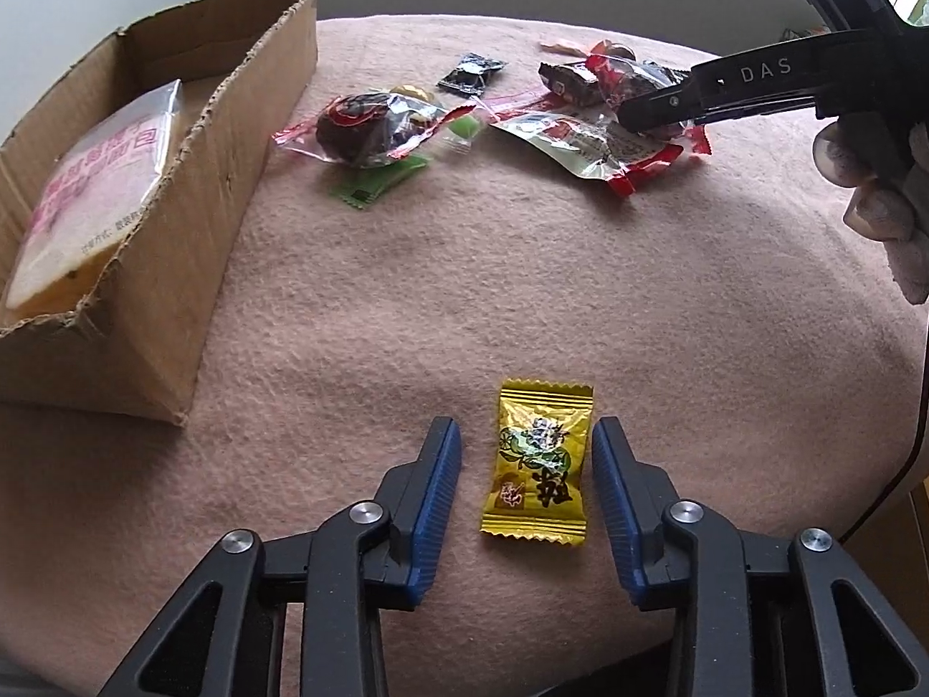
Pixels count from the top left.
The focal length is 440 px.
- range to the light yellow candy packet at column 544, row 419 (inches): 4.9
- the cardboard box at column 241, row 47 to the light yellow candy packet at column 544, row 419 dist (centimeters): 29.5
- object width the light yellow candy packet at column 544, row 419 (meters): 0.023
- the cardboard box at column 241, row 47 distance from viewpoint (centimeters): 20.7
